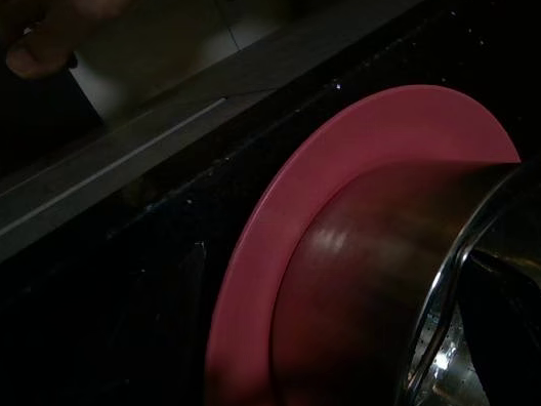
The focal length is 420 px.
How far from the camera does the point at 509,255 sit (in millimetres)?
169

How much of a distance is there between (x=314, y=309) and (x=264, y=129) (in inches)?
2.43

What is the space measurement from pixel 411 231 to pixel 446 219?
0.015 meters

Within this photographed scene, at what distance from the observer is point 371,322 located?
0.116m

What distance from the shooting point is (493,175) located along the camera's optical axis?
109 millimetres

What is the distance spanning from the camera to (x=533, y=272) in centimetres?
16.4

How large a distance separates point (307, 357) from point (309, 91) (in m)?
0.094

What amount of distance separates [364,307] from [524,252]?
0.093 meters

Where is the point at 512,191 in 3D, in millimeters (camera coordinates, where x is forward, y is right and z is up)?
(109, 65, 3)

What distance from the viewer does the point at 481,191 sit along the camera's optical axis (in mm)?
105

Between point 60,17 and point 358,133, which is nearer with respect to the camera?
point 358,133

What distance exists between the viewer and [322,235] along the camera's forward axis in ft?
0.455

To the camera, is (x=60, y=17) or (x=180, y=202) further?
(x=60, y=17)

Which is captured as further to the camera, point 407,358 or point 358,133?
point 358,133

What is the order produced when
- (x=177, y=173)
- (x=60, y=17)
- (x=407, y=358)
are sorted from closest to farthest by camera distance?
1. (x=407, y=358)
2. (x=177, y=173)
3. (x=60, y=17)

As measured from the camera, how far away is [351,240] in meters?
0.131

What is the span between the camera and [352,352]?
11.8cm

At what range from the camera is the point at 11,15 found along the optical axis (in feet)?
0.863

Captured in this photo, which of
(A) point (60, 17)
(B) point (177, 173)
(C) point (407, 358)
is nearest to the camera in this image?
(C) point (407, 358)

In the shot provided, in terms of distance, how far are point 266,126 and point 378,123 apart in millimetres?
42

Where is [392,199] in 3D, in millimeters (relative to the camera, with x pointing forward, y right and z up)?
(130, 39, 1)

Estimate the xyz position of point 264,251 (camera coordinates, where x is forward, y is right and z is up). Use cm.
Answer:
(13.2, -0.2, -1.5)

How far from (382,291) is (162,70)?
920mm
